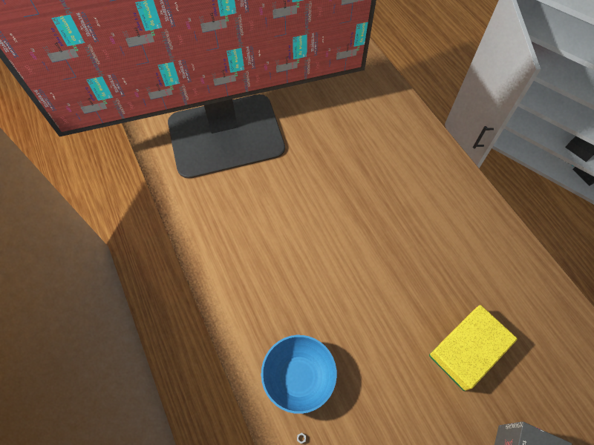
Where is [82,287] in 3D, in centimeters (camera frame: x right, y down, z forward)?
(-57.4, 17.4, 121.4)

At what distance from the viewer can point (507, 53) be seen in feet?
4.68

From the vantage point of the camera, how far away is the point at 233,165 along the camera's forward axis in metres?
0.89

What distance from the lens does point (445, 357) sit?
69.6cm

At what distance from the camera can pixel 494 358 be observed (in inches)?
27.34

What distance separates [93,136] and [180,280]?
2.717 feet

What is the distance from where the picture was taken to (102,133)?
2.02m

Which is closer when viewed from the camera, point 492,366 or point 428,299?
point 492,366

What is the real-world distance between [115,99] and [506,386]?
79.1cm

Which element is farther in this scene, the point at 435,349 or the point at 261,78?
the point at 261,78

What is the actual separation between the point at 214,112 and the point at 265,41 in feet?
0.61

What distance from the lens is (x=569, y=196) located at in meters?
1.86

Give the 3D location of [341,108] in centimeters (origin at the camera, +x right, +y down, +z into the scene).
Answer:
(9.6, -24.4, 96.9)

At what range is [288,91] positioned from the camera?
992 mm

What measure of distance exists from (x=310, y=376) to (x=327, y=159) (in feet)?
1.38

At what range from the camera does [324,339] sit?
744 millimetres

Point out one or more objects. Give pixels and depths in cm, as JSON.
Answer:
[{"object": "bowl", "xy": [298, 374], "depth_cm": 71.5}, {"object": "sponge", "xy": [473, 348], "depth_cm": 70.2}, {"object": "monitor", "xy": [180, 66], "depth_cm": 74.8}]
